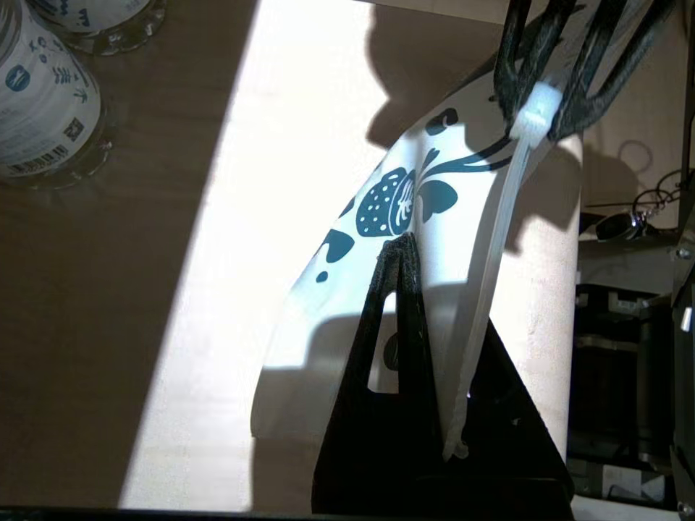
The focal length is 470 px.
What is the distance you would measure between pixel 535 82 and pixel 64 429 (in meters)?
0.242

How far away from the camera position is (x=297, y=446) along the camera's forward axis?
219mm

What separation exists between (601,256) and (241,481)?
0.731 m

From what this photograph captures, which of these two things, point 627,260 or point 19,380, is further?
point 627,260

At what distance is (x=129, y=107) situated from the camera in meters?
0.268

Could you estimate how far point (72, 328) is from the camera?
23.6cm

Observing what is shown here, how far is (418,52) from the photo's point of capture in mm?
273

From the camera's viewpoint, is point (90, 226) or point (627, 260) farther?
point (627, 260)

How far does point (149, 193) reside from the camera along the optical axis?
0.254 metres

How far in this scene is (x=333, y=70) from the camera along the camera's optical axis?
0.271 metres

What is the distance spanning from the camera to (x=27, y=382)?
0.756 feet

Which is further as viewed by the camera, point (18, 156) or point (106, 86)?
point (106, 86)

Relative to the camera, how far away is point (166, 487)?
8.49 inches

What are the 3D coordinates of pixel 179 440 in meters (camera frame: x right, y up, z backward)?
(-0.077, -0.083, -0.221)

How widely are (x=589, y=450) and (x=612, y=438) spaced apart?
4.3 cm

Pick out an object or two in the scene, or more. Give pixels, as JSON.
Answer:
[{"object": "bag", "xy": [361, 238]}]

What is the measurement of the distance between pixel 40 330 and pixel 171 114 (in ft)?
0.424

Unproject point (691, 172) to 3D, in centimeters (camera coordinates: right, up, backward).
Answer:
(33.3, 8.5, -43.3)
